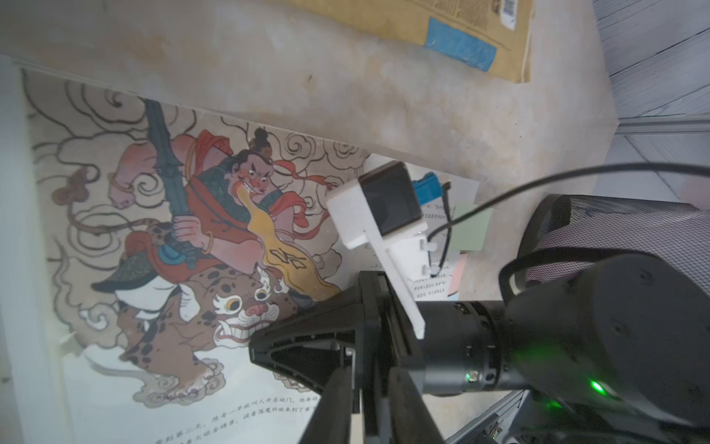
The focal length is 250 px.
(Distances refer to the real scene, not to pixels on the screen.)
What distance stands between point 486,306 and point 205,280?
0.560 feet

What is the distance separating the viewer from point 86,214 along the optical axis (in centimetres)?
10.8

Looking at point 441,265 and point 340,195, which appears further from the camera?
point 441,265

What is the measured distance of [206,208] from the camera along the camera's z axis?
13.4cm

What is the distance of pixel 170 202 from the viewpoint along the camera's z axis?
0.124 metres

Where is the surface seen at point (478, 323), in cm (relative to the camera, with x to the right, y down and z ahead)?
(7.0, 5.2, 14.8)

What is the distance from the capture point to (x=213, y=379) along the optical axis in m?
0.160

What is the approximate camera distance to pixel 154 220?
0.122 m

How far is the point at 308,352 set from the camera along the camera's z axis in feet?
0.502

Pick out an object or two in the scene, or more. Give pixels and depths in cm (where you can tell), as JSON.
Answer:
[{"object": "notes", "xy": [471, 226]}, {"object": "book", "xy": [172, 238], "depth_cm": 12.9}, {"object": "cable", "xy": [538, 184]}]

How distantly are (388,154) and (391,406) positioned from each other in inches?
6.47

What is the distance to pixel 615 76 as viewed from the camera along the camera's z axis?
19.29 inches

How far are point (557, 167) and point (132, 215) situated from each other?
1.878 feet

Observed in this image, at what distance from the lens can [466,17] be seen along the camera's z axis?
189 mm

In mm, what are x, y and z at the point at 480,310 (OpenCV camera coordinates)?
(75, 47, 156)

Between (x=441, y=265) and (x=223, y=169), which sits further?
(x=441, y=265)

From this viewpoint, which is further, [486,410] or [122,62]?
[486,410]

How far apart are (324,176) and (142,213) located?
0.326ft
